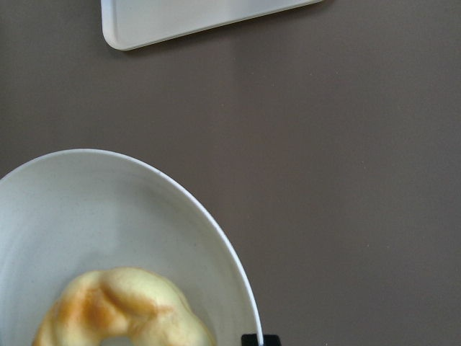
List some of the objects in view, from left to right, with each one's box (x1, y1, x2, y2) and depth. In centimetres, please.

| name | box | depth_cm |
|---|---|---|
| bread ring | [32, 267, 215, 346] | 16.1 |
| white tray | [101, 0, 322, 50] | 42.6 |

